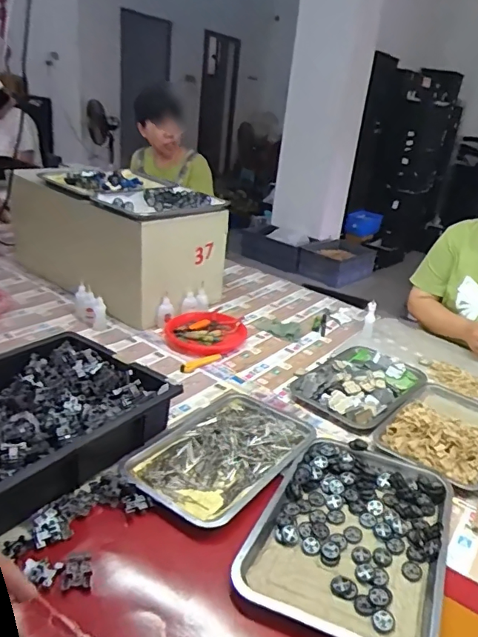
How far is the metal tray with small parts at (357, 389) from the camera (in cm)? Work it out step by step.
Opposite edges: (289, 388), (426, 377)
True size ~ 30.4 cm
Size in pixels = sqrt((426 - 289)**2 + (388 - 377)**2) = 137 px
Focal length ~ 480 px
Depth = focal length * true size / size in pixels = 480 * 30.4 / 137 = 106.5 cm
